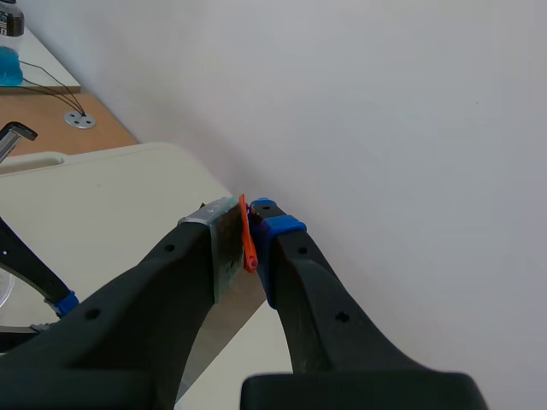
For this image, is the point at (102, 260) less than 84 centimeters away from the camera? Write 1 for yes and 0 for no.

1

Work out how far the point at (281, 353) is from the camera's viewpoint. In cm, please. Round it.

44 centimeters.

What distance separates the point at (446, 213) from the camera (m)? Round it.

0.56 meters.

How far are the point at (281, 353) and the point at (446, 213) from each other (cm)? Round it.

35 centimeters.

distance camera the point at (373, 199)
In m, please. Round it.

0.62 meters.

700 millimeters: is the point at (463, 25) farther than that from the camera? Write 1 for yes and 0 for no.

0

